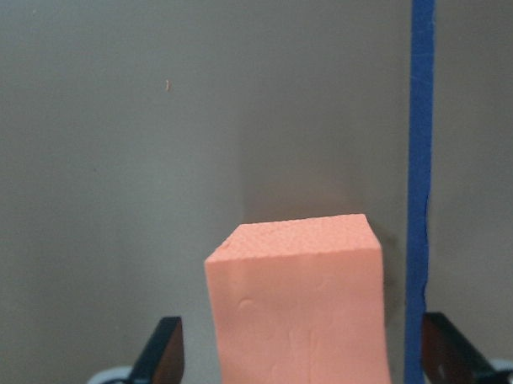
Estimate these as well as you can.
Input: sideways offset the orange block vs gripper
Reply in plain English.
Output: Should be 4 millimetres left.
Input: Work out whether, in its camera frame, the gripper shifts up or down to point straight at the orange block. Reply in plain English.
Output: Up.
